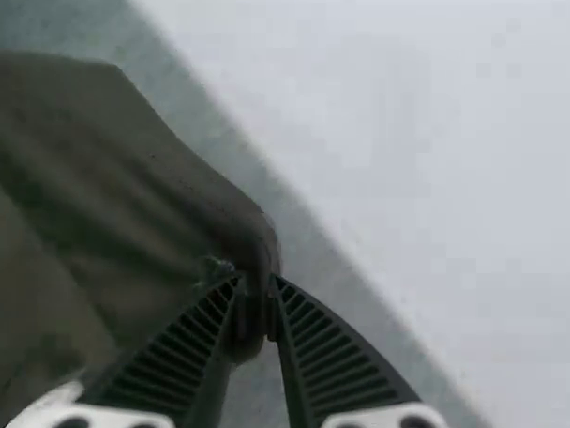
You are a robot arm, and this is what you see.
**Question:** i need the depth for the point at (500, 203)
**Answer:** Its depth is about 320 millimetres.

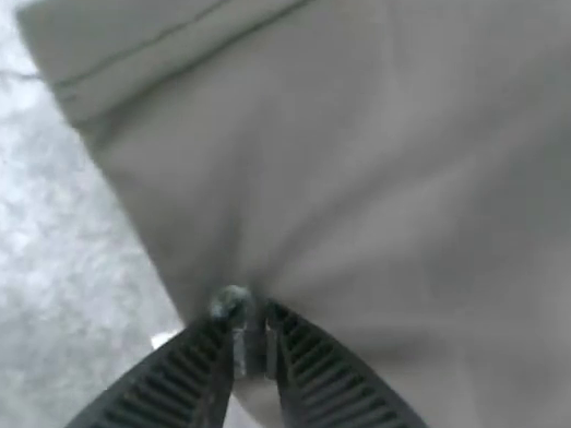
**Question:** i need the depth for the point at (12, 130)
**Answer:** Its depth is about 113 millimetres.

